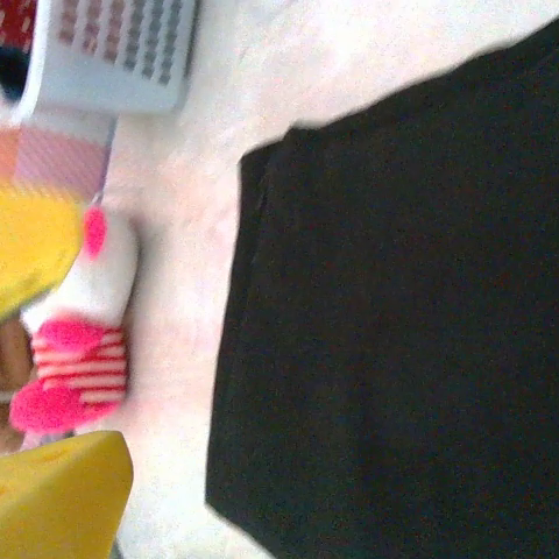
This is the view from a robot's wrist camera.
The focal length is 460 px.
Which way should the cloth located at (479,262) slide to get closer to the centre of the photo, right or left?
Left
Which side of the cloth located at (479,262) would you tap to send it away from the middle of the picture, left or right?
Left
If the white basket located at (112,57) slid sideways at a constant speed, which way, right or left, would get it out of the photo later?
Right
